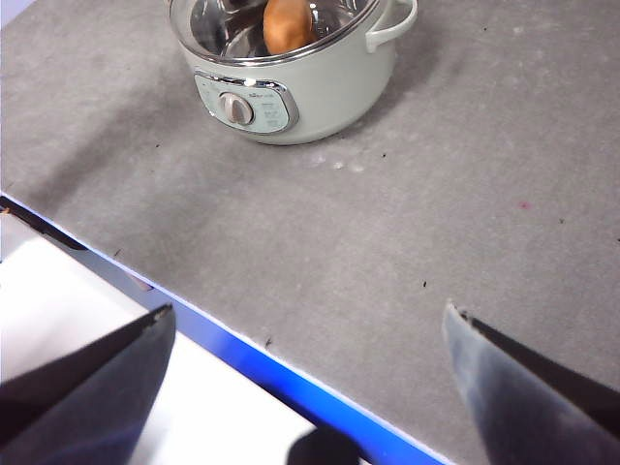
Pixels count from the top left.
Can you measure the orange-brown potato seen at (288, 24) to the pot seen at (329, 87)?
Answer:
Taking depth into account, the orange-brown potato seen at (288, 24) and the pot seen at (329, 87) are 103 mm apart.
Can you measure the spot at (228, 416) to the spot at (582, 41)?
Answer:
Taking depth into account, the spot at (228, 416) and the spot at (582, 41) are 587 mm apart.
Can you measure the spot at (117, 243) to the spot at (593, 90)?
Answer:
Taking depth into account, the spot at (117, 243) and the spot at (593, 90) are 570 mm apart.
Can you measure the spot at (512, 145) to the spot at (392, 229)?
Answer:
Taking depth into account, the spot at (512, 145) and the spot at (392, 229) are 165 mm apart.
